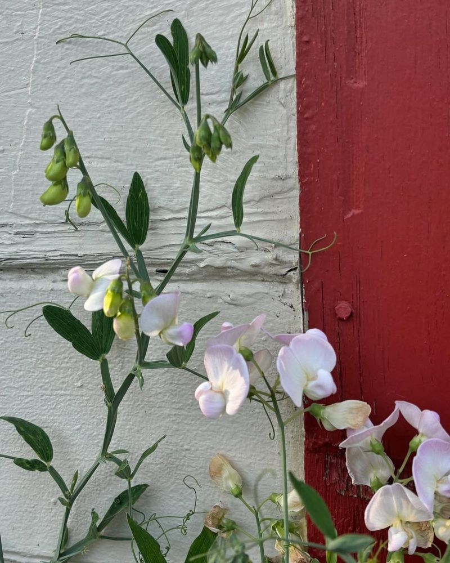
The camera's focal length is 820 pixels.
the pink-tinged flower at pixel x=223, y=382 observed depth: 27 cm
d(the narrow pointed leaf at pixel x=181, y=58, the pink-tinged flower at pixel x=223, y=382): 12 cm
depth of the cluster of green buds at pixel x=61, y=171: 28 cm
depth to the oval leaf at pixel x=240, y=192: 29 cm
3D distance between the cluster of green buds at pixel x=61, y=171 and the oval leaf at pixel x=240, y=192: 6 cm
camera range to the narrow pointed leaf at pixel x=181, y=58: 30 cm
